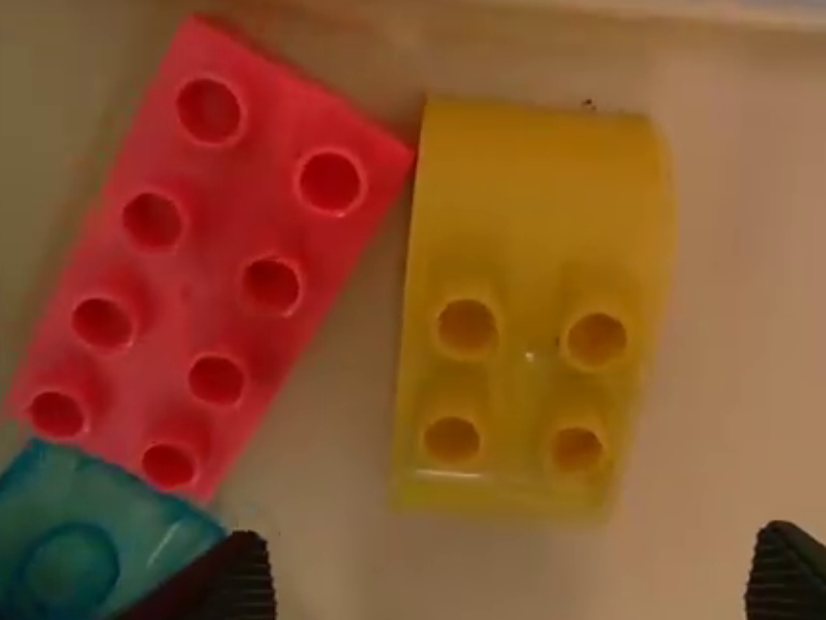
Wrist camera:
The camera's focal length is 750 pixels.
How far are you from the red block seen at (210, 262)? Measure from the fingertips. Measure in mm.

about 56 millimeters

